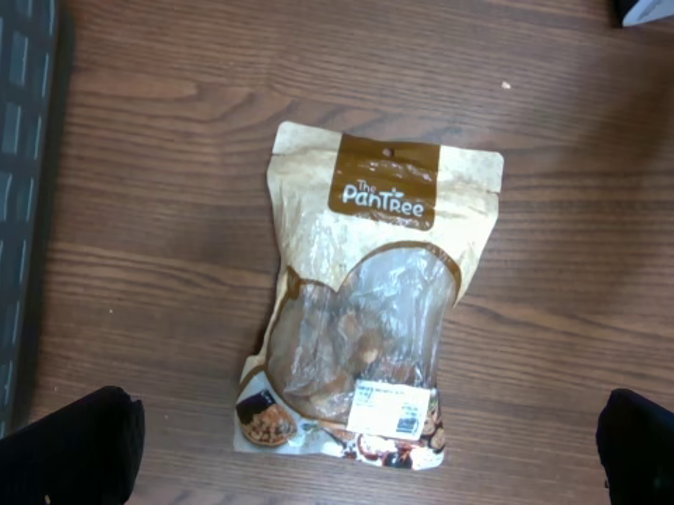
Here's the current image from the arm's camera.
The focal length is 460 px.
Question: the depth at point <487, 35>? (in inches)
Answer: About 12.9 inches

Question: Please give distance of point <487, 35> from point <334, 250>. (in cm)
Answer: About 19.5 centimeters

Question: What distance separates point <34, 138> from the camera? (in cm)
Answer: About 27.1 centimeters

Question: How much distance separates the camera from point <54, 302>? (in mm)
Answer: About 325 millimeters

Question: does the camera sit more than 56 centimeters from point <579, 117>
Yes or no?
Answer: No

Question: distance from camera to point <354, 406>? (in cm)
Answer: About 29.3 centimeters

